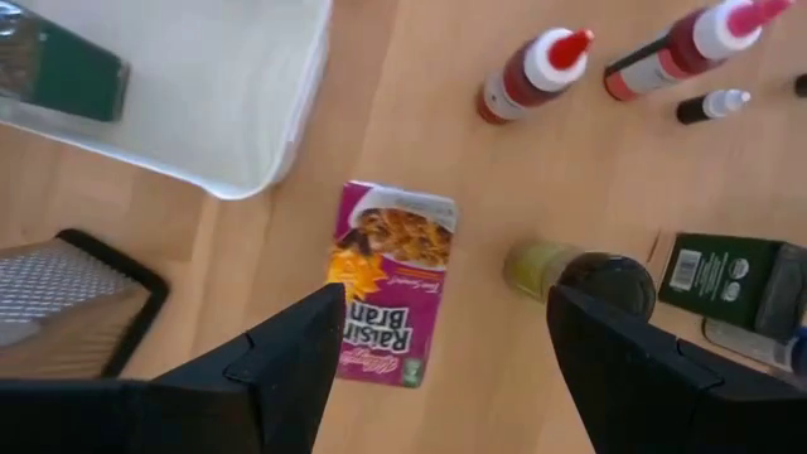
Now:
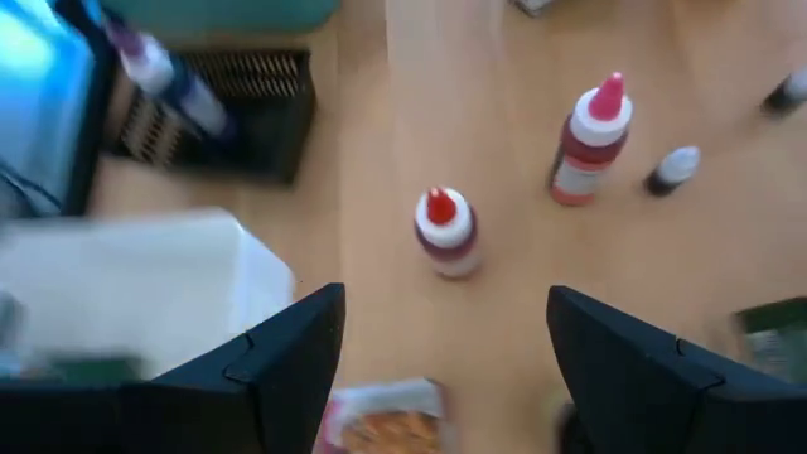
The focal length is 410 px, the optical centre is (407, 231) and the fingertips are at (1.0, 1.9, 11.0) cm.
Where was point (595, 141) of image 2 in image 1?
[705, 50]
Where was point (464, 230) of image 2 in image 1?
[571, 81]
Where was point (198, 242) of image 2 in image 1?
out of view
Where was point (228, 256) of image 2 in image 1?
out of view
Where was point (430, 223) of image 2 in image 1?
[549, 60]
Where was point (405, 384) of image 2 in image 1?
[431, 197]
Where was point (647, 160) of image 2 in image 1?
[696, 89]
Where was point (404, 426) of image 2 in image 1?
[419, 230]
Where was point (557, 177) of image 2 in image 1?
[629, 68]
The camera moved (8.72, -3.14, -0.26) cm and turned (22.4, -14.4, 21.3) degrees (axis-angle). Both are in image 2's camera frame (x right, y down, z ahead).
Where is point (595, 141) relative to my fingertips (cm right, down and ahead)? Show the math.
Same point in image 1: (705, 50)
Lens distortion: small
Without the rotation = (705, 50) rotated by (-22.4, 14.4, -21.3) degrees = (762, 83)
Parallax in x = 762 - 595 = 167 px
Pixels from centre = 762 - 407 = 355 px
Depth = (focal length · move right - pixels from centre · move ahead) / parallax = (410 · 8.72 - 355 · (-0.26)) / 167 = (3575.2 - (-92.3)) / 167 = 3667.5 / 167 = 22.0 cm
Right of the camera = (x - centre x) · depth / focal length = (595 - 407) · 22.0 / 410 = 10.1 cm
Down from the camera = (y - centre y) · depth / focal length = (141 - 231) · 22.0 / 410 = -4.8 cm
From the fingertips = (right, down, depth) - fingertips = (10.1, -4.8, 22.0) - (1.0, 1.9, 11.0) = (9.1, -6.7, 11.0) cm
Between the fingers? no
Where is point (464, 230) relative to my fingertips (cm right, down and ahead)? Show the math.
Same point in image 1: (571, 81)
Lens distortion: small
Without the rotation = (571, 81) rotated by (-22.4, 14.4, -21.3) degrees = (640, 168)
Parallax in x = 640 - 464 = 176 px
Pixels from centre = 640 - 407 = 233 px
Depth = (focal length · move right - pixels from centre · move ahead) / parallax = (410 · 8.72 - 233 · (-0.26)) / 176 = (3575.2 - (-60.58)) / 176 = 3635.78 / 176 = 20.7 cm
Right of the camera = (x - centre x) · depth / focal length = (464 - 407) · 20.7 / 410 = 2.9 cm
Down from the camera = (y - centre y) · depth / focal length = (230 - 231) · 20.7 / 410 = -0.1 cm
From the fingertips = (right, down, depth) - fingertips = (2.9, -0.1, 20.7) - (1.0, 1.9, 11.0) = (1.9, -2.0, 9.7) cm
Between the fingers? no
